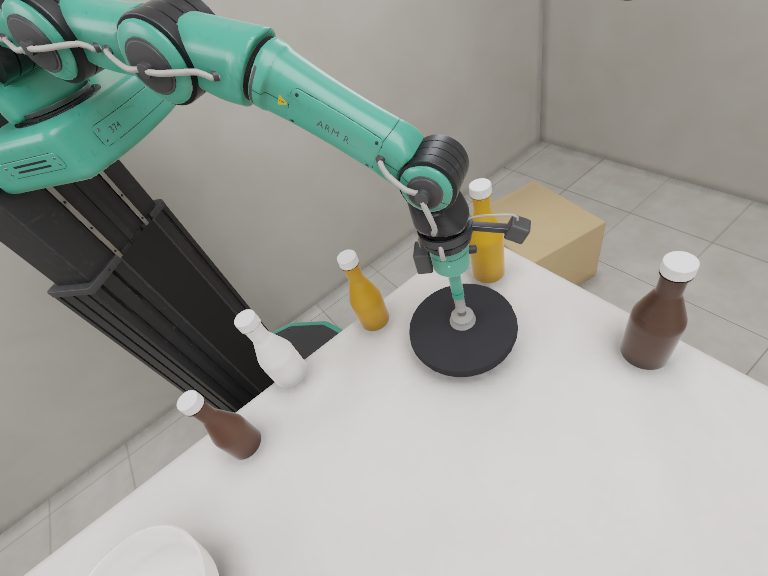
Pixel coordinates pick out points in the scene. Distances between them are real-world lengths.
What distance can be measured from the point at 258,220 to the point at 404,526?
1222 mm

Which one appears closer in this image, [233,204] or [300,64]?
[300,64]

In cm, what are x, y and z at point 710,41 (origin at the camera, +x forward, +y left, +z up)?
(138.9, -116.1, 87.7)

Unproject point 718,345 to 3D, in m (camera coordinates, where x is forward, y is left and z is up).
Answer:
(1.247, -1.068, -0.184)

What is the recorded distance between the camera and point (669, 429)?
1.628 feet

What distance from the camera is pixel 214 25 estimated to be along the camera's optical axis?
0.388m

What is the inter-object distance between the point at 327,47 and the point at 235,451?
50.20 inches

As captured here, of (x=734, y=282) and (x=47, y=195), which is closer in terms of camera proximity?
(x=47, y=195)

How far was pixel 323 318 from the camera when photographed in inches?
69.78

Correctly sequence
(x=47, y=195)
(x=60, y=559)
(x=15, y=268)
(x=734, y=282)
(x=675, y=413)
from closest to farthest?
(x=675, y=413) < (x=60, y=559) < (x=47, y=195) < (x=15, y=268) < (x=734, y=282)

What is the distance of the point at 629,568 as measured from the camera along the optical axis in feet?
1.379

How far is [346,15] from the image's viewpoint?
129.5cm

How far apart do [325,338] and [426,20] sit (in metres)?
1.244

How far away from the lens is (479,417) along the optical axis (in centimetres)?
56.9

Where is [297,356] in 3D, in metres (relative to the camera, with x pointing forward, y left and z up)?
(0.672, 0.149, -0.118)

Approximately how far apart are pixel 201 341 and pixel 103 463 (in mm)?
1046

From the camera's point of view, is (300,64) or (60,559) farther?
(60,559)

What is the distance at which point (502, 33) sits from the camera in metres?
1.714

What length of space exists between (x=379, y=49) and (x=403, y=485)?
1.441 meters

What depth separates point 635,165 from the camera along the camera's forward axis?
1.884 meters

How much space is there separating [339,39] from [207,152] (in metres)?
0.584

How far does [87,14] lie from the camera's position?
1.380 ft

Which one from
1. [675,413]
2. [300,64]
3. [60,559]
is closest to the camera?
[300,64]
